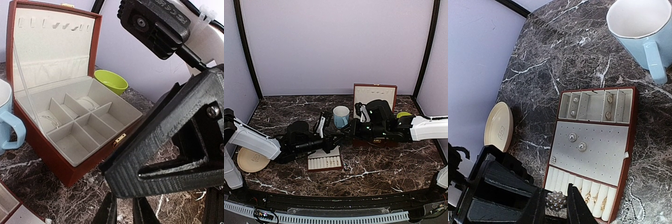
Pick the farther one: the box at pixel (x=69, y=175) or point (x=137, y=203). Return JSON.
Answer:
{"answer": "box at pixel (x=69, y=175)"}
Pick the farther one: point (x=80, y=122) or point (x=151, y=140). Return JSON.
Answer:
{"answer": "point (x=80, y=122)"}
Pick the farther one: point (x=80, y=72) or point (x=73, y=178). Return JSON.
Answer:
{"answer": "point (x=80, y=72)"}
